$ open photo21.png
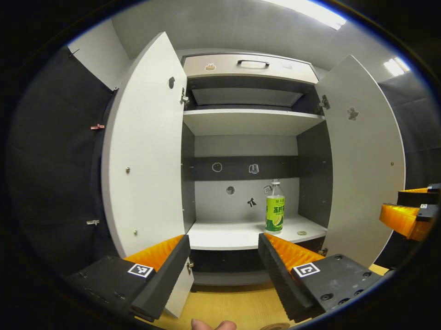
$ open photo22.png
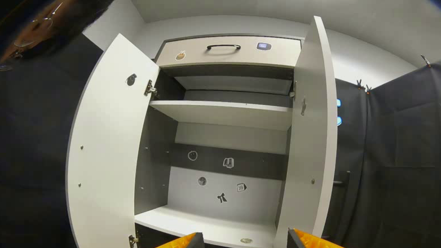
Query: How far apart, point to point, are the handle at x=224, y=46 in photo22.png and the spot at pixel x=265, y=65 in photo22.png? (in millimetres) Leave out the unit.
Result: 159
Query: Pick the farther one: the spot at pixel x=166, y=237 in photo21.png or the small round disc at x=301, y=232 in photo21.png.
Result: small round disc at x=301, y=232 in photo21.png
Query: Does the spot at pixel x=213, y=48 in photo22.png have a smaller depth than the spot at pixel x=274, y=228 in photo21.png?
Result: no
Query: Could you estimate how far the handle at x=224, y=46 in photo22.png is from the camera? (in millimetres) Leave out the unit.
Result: 560
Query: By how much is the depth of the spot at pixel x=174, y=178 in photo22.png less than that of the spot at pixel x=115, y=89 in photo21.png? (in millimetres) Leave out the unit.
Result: 120
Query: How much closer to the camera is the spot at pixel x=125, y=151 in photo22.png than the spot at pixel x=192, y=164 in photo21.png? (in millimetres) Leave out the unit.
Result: 159
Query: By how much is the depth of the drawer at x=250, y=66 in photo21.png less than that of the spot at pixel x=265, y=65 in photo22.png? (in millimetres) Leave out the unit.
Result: 119
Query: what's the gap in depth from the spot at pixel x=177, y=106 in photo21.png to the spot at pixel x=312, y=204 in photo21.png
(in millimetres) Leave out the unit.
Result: 145
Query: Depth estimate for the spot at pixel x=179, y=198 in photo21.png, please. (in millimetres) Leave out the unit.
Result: 354
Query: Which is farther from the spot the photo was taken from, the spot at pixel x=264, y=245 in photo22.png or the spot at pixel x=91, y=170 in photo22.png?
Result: spot at pixel x=264, y=245 in photo22.png
